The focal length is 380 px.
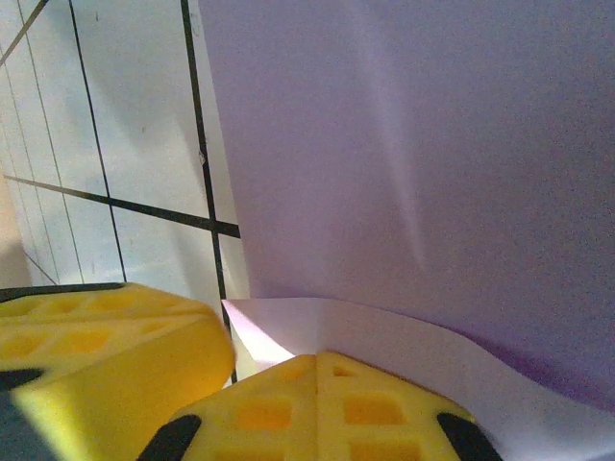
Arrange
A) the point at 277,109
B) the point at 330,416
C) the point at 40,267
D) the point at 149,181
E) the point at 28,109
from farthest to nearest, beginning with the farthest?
the point at 40,267 > the point at 28,109 > the point at 149,181 > the point at 277,109 > the point at 330,416

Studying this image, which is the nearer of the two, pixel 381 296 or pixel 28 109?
pixel 381 296

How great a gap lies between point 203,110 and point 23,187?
0.376 metres

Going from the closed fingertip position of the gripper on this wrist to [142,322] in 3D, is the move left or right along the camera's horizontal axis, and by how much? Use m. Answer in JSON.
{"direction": "left", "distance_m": 0.040}

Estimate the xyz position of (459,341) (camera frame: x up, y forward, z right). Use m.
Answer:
(-0.018, 0.065, 0.026)

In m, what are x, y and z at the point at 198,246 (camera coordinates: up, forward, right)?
(-0.004, 0.129, -0.037)

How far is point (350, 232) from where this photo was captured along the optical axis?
78 mm

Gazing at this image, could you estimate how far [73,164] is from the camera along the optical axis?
8.76 inches

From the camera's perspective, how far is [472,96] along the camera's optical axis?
55mm

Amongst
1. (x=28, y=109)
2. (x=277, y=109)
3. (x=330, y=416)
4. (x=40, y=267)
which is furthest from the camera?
(x=40, y=267)

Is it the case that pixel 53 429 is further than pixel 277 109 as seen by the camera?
No

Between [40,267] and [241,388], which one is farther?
[40,267]

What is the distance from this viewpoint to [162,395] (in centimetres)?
7.9

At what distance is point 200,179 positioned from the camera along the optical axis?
11.8 centimetres

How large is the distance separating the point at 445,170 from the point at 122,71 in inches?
5.26

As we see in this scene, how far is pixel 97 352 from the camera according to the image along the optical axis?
2.91 inches

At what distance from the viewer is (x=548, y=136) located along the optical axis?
0.049 metres

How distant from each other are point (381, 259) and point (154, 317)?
5.5 cm

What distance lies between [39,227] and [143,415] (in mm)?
368

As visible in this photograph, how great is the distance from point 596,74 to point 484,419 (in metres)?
0.055

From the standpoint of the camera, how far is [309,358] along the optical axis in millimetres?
87

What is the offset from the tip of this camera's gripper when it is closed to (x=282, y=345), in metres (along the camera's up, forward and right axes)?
(0.004, 0.012, -0.009)

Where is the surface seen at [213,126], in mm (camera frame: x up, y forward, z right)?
(30, 106, -26)

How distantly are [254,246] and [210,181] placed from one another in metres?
0.025

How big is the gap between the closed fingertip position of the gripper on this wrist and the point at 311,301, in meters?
0.018

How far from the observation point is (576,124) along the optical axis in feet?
0.154

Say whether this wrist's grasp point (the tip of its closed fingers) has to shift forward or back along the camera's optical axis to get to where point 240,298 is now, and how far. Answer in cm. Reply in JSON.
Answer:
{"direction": "forward", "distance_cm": 2.4}
